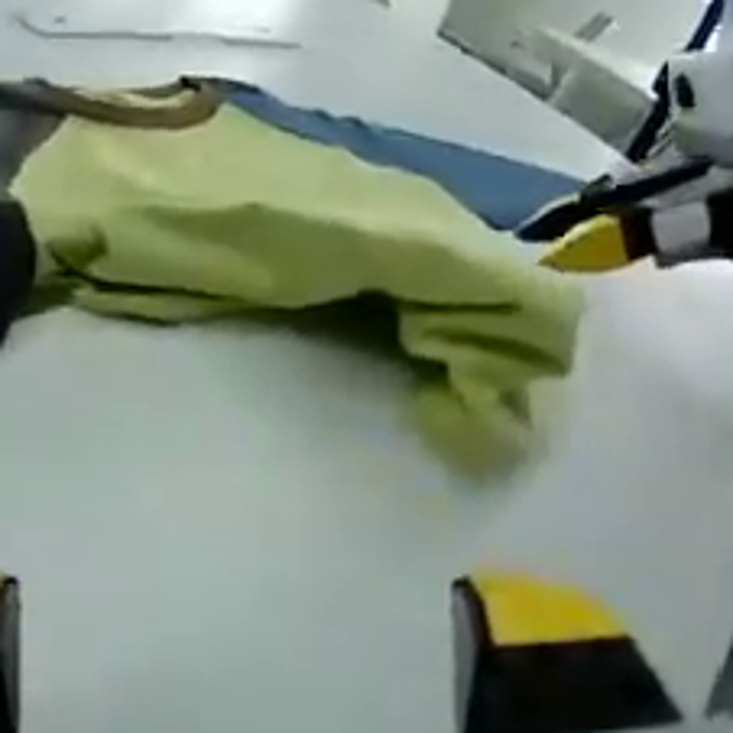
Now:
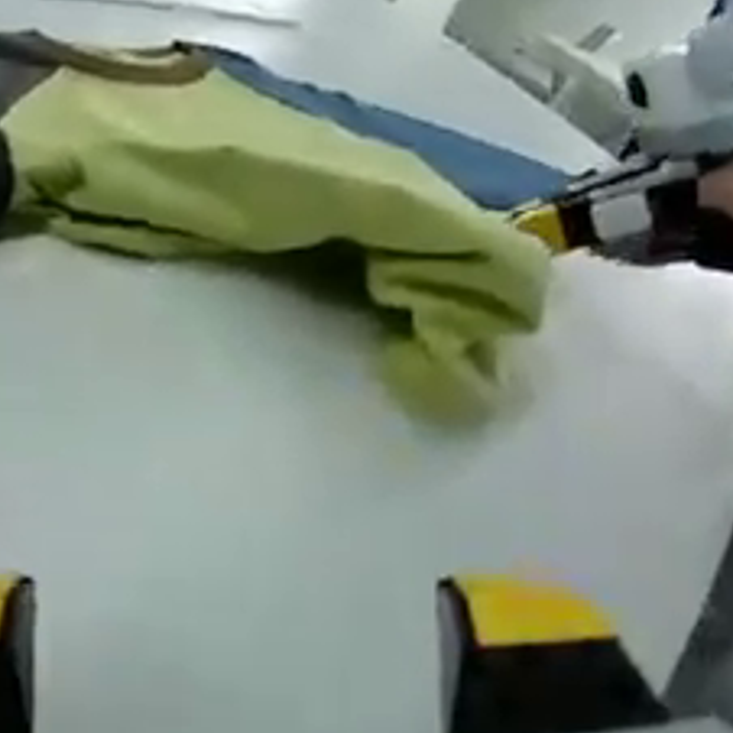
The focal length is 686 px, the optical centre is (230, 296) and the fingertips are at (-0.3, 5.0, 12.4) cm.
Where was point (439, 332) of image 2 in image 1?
[475, 384]
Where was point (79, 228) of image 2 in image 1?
[104, 298]
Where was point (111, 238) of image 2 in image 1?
[137, 306]
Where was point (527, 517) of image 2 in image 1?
[563, 557]
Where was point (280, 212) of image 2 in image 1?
[308, 266]
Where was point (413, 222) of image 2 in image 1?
[446, 274]
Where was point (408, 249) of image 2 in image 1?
[443, 302]
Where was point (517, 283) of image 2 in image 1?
[551, 330]
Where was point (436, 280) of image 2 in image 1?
[472, 332]
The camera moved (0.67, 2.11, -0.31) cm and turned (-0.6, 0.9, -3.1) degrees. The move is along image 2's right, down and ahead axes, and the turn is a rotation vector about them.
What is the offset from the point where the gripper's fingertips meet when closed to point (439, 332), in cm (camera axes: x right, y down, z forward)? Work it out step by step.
Match in image 1: (475, 384)
Lens distortion: small
Corrected for the turn = (475, 384) rotated by (0.6, -0.9, 3.1) degrees = (458, 389)
Parallax in y = 389 − 332 = 57 px
Pixels from centre = 389 − 296 = 93 px
Depth = (focal length × move down − pixels from centre × move ahead) / parallax = (686 × 2.11 − 93 × (-0.31)) / 57 = (1447.46 − (-28.83)) / 57 = 1476.29 / 57 = 25.9 cm
Right of the camera ≈ 8.2 cm
Down from the camera ≈ 1.4 cm
Offset = (right, down, depth) − fingertips = (8.2, 1.4, 25.9) − (-0.3, 5.0, 12.4) = (8.5, -3.6, 13.5) cm
Is that point where the fingertips would close? no
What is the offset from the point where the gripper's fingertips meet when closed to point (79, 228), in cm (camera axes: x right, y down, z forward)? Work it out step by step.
Match in image 1: (104, 298)
Lens distortion: small
Corrected for the turn = (104, 298) rotated by (0.6, -0.9, 3.1) degrees = (93, 284)
Parallax in y = 284 − 228 = 56 px
Pixels from centre = 284 − 296 = -12 px
Depth = (focal length × move down − pixels from centre × move ahead) / parallax = (686 × 2.11 − (-12) × (-0.31)) / 56 = (1447.46 − 3.72) / 56 = 1443.74 / 56 = 25.8 cm
Right of the camera = (x − centre x) × depth / focal length = (79 − 230) × 25.8 / 686 = -5.7 cm
Down from the camera = (y − centre y) × depth / focal length = (228 − 296) × 25.8 / 686 = -2.6 cm
Offset = (right, down, depth) − fingertips = (-5.7, -2.6, 25.8) − (-0.3, 5.0, 12.4) = (-5.4, -7.6, 13.4) cm
Is that point where the fingertips would close? no
